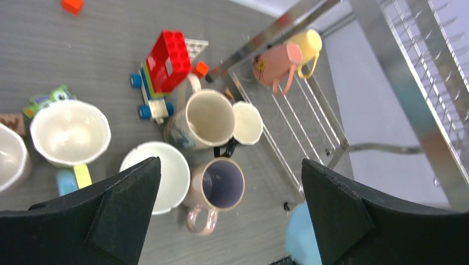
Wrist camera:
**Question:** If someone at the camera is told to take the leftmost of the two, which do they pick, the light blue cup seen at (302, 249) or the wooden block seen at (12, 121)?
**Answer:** the wooden block

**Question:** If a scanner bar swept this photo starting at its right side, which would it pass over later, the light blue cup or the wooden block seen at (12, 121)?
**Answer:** the wooden block

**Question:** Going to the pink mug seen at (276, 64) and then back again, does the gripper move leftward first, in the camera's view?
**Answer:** no

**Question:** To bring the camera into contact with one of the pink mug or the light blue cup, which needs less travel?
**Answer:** the light blue cup

